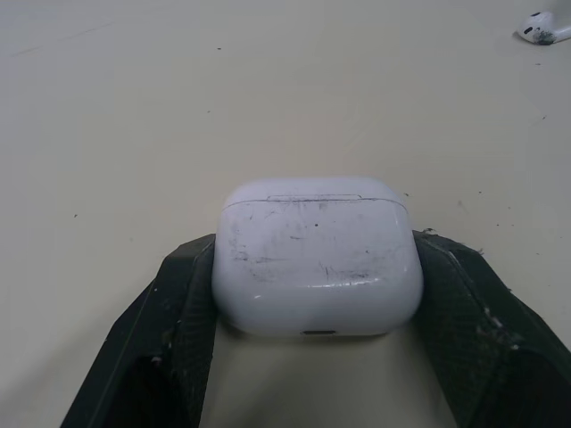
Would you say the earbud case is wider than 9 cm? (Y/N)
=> N
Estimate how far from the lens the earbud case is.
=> 7.9 cm
